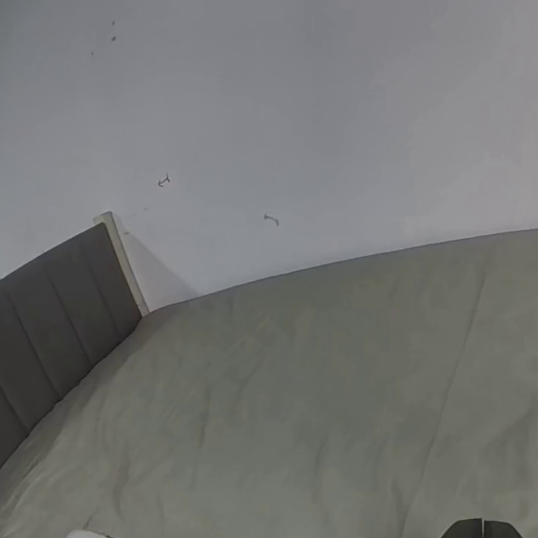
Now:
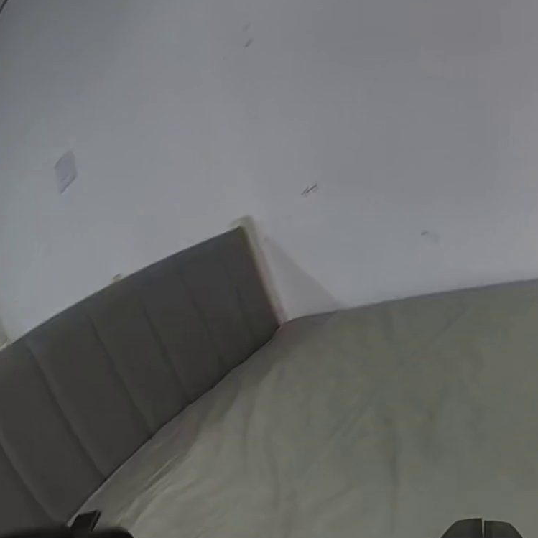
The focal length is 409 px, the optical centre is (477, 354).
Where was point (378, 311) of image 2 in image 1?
[226, 296]
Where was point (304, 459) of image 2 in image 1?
[139, 435]
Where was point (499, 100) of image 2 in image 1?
[333, 86]
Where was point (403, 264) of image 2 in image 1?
[248, 249]
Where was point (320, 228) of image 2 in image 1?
[173, 220]
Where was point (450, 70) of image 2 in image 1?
[288, 59]
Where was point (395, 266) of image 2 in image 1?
[242, 252]
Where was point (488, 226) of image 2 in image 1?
[324, 207]
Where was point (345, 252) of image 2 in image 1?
[196, 241]
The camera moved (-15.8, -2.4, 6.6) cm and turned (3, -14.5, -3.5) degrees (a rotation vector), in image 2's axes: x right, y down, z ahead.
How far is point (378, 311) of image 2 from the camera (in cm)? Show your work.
Same point in image 1: (226, 296)
Lens distortion: too large to triangulate
Estimated depth ~ 113.7 cm
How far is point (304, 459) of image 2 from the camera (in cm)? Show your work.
Same point in image 1: (139, 435)
Lens distortion: too large to triangulate
Estimated depth ~ 56.2 cm
